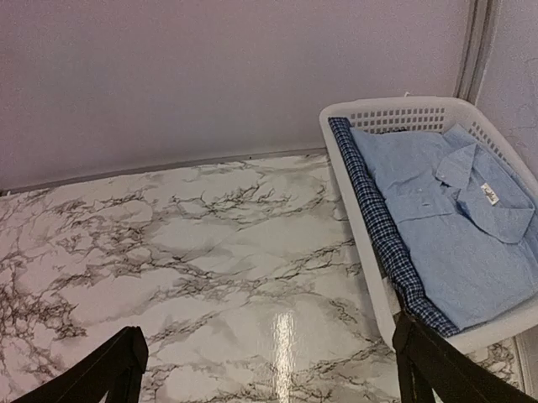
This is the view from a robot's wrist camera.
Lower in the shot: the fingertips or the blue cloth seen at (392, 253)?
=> the fingertips
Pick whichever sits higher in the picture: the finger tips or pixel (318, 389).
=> the finger tips
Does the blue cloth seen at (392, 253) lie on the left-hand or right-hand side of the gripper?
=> right
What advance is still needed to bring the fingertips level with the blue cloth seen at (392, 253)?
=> 13.9 centimeters
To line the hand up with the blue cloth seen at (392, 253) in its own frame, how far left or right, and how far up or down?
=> 12.2 centimeters to the right / 6.7 centimeters down
